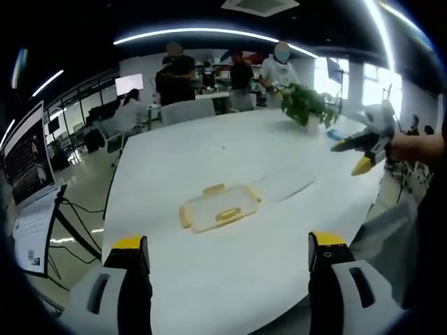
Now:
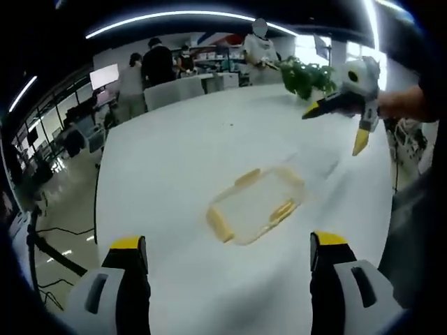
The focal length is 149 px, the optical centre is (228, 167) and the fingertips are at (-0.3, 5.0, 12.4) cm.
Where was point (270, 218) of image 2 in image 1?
[216, 218]
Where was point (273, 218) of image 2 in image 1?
[218, 219]
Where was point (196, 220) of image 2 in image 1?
[171, 212]
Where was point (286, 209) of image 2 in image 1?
[230, 214]
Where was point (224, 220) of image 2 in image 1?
[187, 214]
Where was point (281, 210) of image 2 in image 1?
[225, 214]
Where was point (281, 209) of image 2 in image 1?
[224, 214]
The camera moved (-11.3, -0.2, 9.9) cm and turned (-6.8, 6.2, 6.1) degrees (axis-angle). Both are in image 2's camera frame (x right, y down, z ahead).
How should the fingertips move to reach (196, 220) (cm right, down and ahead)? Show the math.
In image 1: (171, 212)
Lens distortion: too large to triangulate
Estimated depth ≈ 24.1 cm
Right of the camera ≈ -5.4 cm
Down from the camera ≈ 9.2 cm
Offset = (right, down, depth) − fingertips = (-5.4, 9.2, 24.1) − (-0.3, 5.0, 12.4) = (-5.1, 4.2, 11.7) cm
If I closed now, would that point be between the fingertips? no
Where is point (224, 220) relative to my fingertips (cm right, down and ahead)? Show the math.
In image 1: (187, 214)
Lens distortion: small
Without the rotation = (187, 214) rotated by (6.8, -6.2, -6.1) degrees = (175, 201)
Parallax in x = 175 − 224 = -49 px
Pixels from centre = 175 − 228 = -53 px
Depth = (focal length × move right − pixels from centre × move ahead) ÷ parallax = (149 × (-11.3) − (-53) × 9.9) ÷ (-49) = (-1683.7 − (-524.7)) ÷ (-49) = -1159 ÷ (-49) = 23.7 cm
Right of the camera ≈ -0.6 cm
Down from the camera ≈ 8.8 cm
Offset = (right, down, depth) − fingertips = (-0.6, 8.8, 23.7) − (-0.3, 5.0, 12.4) = (-0.3, 3.8, 11.3) cm
If I closed now, would that point be between the fingertips? no
